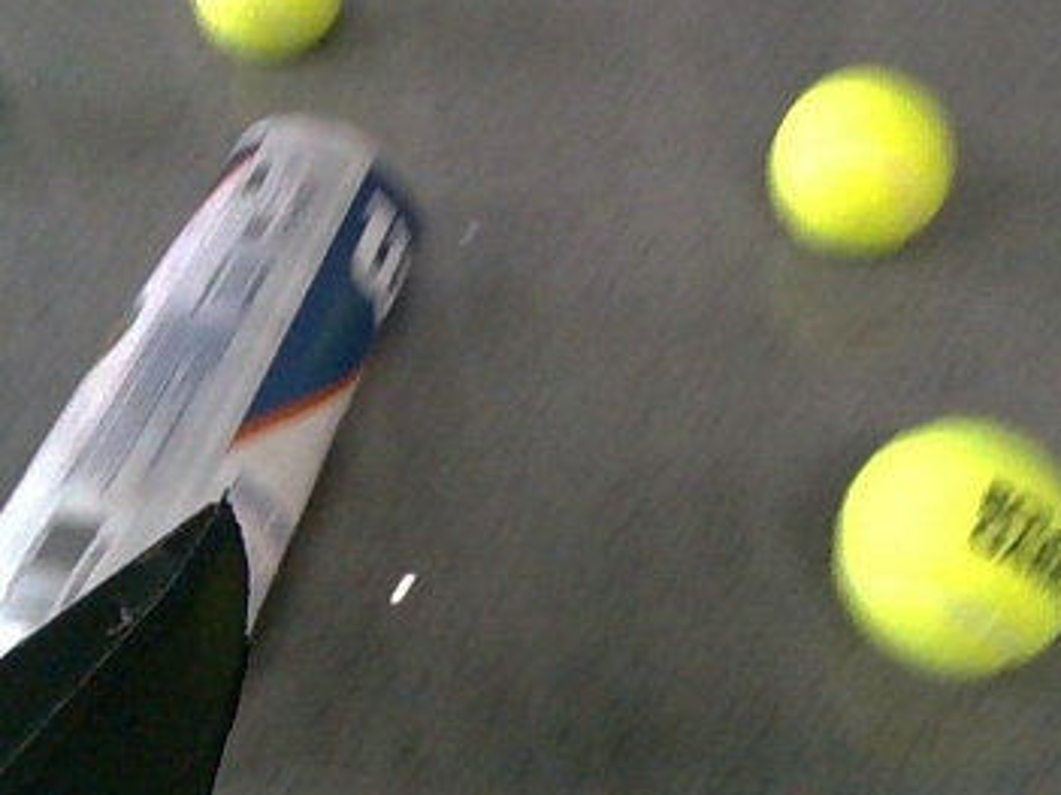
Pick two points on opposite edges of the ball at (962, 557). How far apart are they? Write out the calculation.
True span: about 7.0 cm
Endpoints: (962, 418), (962, 678)
Span in pixels = 678 - 418 = 260 px
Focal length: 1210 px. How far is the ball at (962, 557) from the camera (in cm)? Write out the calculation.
Depth = focal length * true span / span in pixels = 1210 * 7.0 / 260 = 32.6 cm
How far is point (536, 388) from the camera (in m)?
0.434
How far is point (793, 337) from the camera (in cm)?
44.6
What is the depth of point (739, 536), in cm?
38.3
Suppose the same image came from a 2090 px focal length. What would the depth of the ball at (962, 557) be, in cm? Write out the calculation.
Depth = focal length * true span / span in pixels = 2090 * 7.0 / 260 = 56.3 cm
